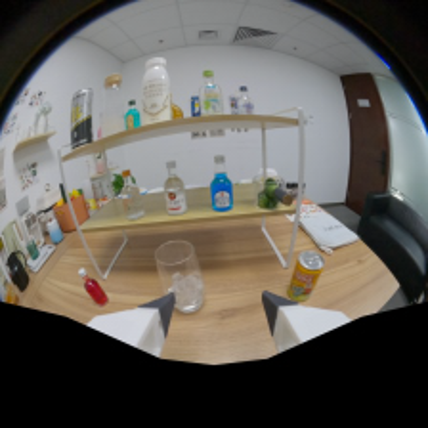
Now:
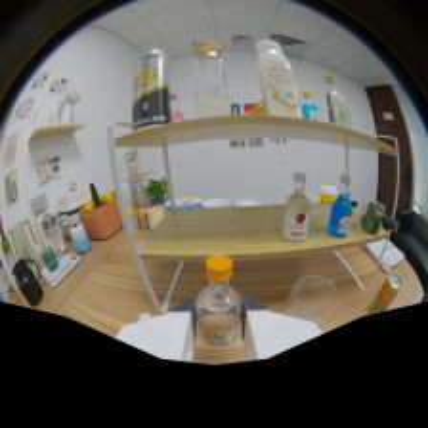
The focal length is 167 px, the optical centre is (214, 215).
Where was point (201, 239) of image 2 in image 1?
[117, 217]
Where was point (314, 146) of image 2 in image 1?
[277, 132]
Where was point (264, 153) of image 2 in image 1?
[226, 142]
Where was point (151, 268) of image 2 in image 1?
[103, 248]
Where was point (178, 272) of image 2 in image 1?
[120, 249]
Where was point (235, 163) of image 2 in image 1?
[197, 153]
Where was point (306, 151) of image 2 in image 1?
[268, 138]
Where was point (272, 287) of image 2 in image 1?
hidden
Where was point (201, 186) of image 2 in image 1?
[166, 177]
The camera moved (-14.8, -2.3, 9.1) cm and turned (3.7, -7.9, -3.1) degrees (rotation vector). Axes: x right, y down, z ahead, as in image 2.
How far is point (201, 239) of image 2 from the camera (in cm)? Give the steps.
In image 1: (117, 217)
Lens distortion: too large to triangulate
Estimated depth ≈ 26.0 cm
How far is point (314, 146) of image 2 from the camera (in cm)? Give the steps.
In image 1: (277, 132)
Lens distortion: too large to triangulate
Estimated depth ≈ 172.0 cm
